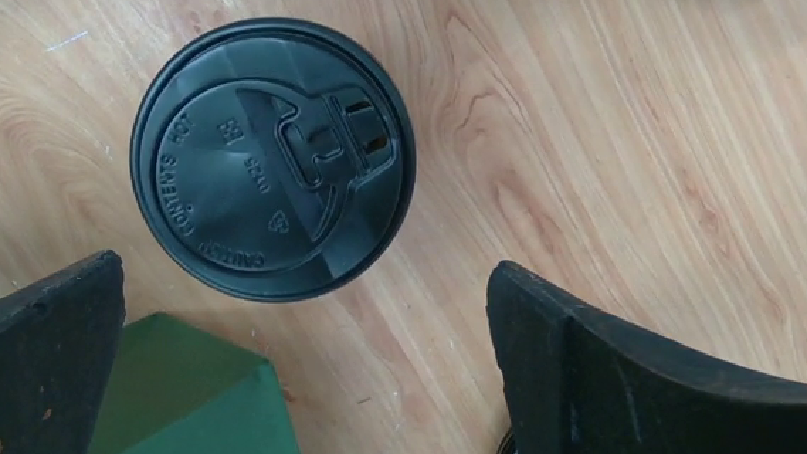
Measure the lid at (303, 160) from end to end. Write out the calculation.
Physical size ≈ 8.5 cm
Endpoints: (131, 160), (414, 160)
Size in pixels = 414 - 131 = 283 px
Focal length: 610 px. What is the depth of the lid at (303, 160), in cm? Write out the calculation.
Depth = focal length × physical size / size in pixels = 610 × 8.5 / 283 = 18.3 cm
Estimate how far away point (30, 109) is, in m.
0.295
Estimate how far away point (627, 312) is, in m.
0.317
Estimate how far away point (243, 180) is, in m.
0.182
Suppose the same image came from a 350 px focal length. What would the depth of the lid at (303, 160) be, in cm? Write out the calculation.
Depth = focal length × physical size / size in pixels = 350 × 8.5 / 283 = 10.5 cm
